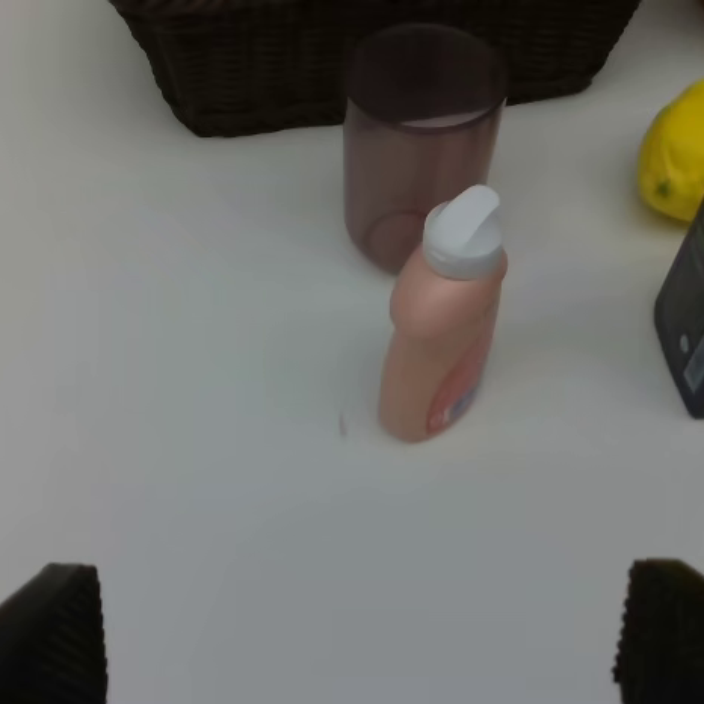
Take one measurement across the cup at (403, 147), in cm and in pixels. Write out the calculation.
Actual span ≈ 5.6 cm
Opposite edges: (345, 146), (492, 151)
Span in the image = √((492 - 345)² + (151 - 146)²) = 147 px
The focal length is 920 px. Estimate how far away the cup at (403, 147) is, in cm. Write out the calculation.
Depth = focal length · actual span / span in the image = 920 · 5.6 / 147 = 35.0 cm
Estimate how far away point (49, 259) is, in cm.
40.2
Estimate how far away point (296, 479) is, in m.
0.345
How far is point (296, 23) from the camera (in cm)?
39.8
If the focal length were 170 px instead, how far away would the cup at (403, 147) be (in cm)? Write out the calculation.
Depth = focal length · actual span / span in the image = 170 · 5.6 / 147 = 6.5 cm
